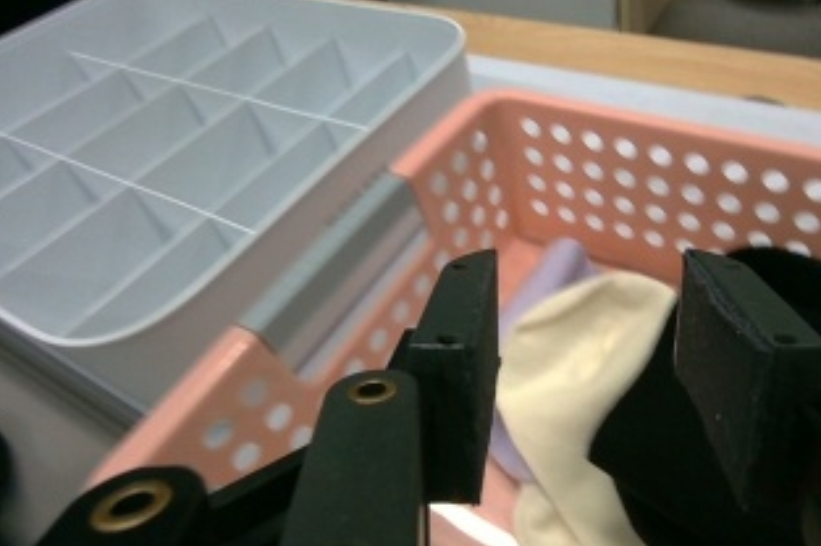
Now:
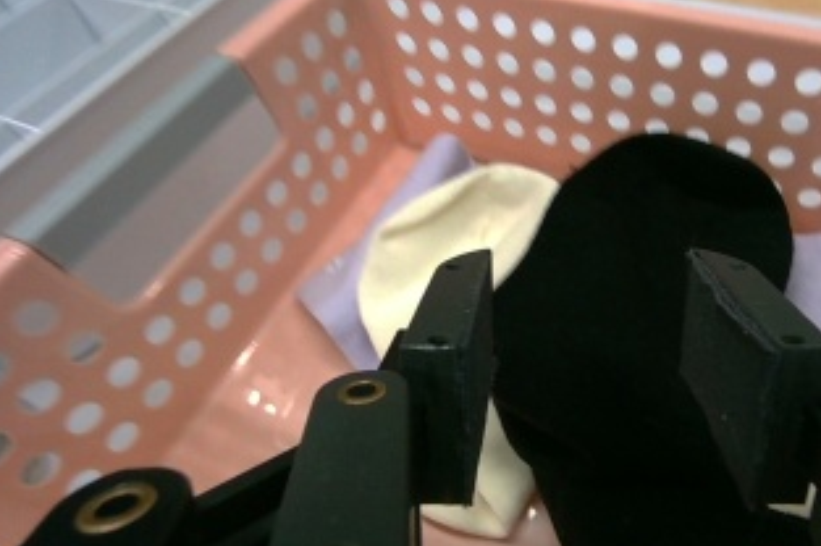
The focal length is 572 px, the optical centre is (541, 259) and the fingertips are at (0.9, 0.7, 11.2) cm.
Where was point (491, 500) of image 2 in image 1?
out of view
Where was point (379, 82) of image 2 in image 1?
[505, 187]
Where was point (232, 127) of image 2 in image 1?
[396, 232]
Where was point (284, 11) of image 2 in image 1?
[442, 134]
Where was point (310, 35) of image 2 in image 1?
[459, 153]
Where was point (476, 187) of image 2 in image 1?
[601, 291]
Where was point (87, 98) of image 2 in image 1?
[288, 206]
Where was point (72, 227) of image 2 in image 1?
[284, 319]
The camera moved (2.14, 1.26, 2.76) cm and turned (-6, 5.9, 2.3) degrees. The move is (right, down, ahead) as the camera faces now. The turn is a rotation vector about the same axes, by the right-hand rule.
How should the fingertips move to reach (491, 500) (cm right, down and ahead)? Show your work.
Match in image 1: out of view, so can't triangulate
Depth by eye ≈ 16.4 cm
Right of the camera = (x − centre x) × depth / focal length = (491 − 541) × 16.4 / 572 = -1.4 cm
Down from the camera = (y − centre y) × depth / focal length = (500 − 259) × 16.4 / 572 = 6.9 cm
Offset = (right, down, depth) − fingertips = (-1.4, 6.9, 16.4) − (0.9, 0.7, 11.2) = (-2.3, 6.2, 5.2) cm
Would the fingertips close on that exact spot? no
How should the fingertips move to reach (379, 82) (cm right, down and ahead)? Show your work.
Match in image 1: (505, 187)
Lens distortion: small
With the camera's turn undone = (505, 187) rotated by (6, -5.9, -2.3) degrees = (440, 127)
Parallax in x = 440 − 379 = 61 px
Pixels from centre = 440 − 541 = -101 px
Depth = (focal length × move right − pixels from centre × move ahead) / parallax = (572 × 2.14 − (-101) × 2.76) / 61 = (1224.08 − (-278.76)) / 61 = 1502.84 / 61 = 24.6 cm
Right of the camera = (x − centre x) × depth / focal length = (379 − 541) × 24.6 / 572 = -7.0 cm
Down from the camera = (y − centre y) × depth / focal length = (82 − 259) × 24.6 / 572 = -7.6 cm
Offset = (right, down, depth) − fingertips = (-7.0, -7.6, 24.6) − (0.9, 0.7, 11.2) = (-7.9, -8.3, 13.4) cm
Would the fingertips close on that exact spot? no
